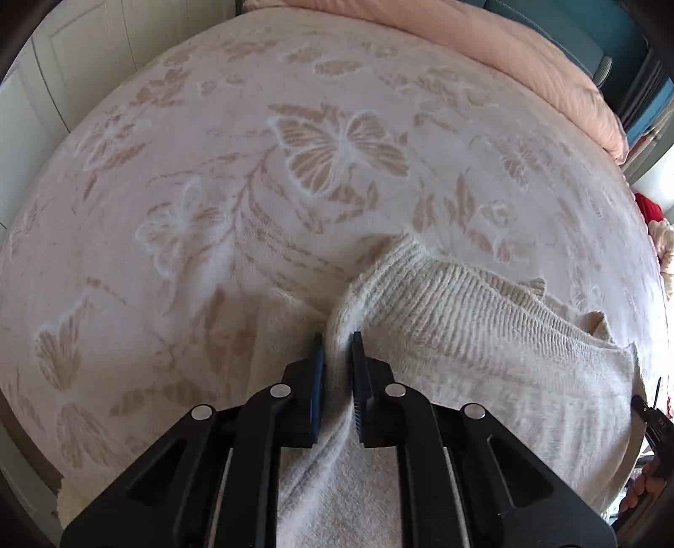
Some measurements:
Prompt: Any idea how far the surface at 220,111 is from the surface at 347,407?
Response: 0.273 metres.

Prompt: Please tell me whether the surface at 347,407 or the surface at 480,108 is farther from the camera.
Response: The surface at 480,108.

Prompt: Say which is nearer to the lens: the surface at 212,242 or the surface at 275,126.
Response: The surface at 212,242.

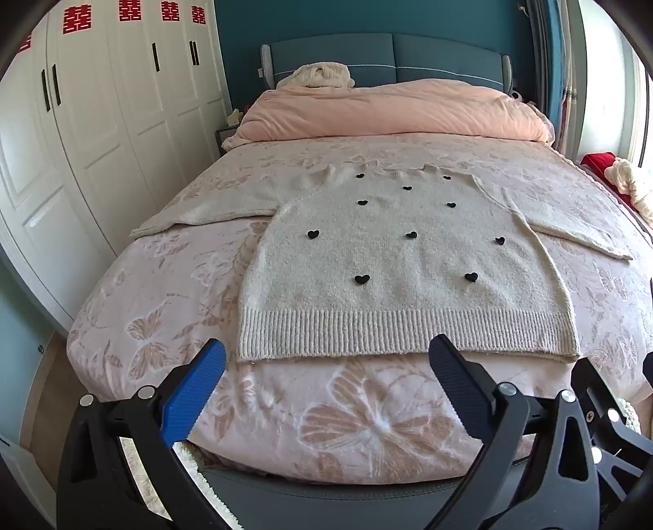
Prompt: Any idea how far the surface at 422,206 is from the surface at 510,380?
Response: 0.354 metres.

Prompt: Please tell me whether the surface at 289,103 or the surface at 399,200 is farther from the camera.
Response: The surface at 289,103.

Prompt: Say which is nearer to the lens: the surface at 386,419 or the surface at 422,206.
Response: The surface at 386,419.

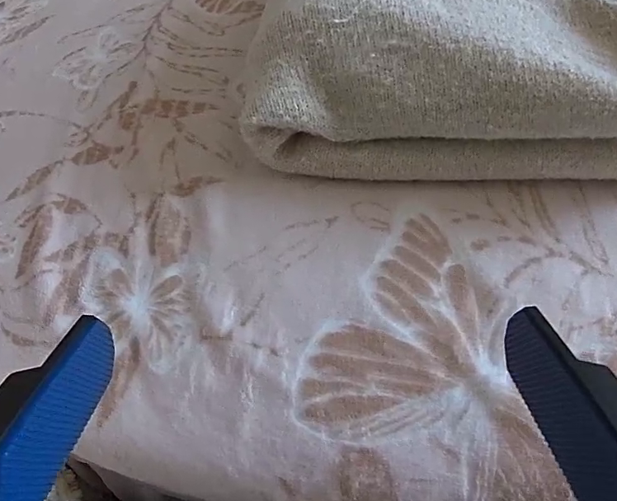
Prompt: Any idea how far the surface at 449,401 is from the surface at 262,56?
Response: 0.178 metres.

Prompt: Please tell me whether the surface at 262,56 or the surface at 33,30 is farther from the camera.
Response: The surface at 33,30.

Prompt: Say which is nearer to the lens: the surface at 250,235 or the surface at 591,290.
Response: The surface at 591,290.

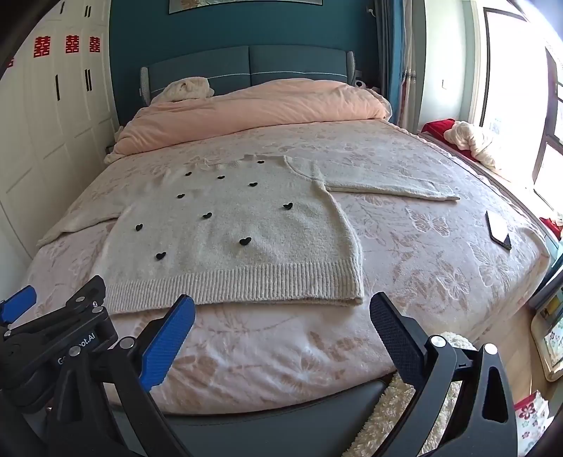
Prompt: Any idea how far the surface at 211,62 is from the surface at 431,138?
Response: 2.011 metres.

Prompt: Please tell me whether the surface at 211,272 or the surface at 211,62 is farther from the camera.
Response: The surface at 211,62.

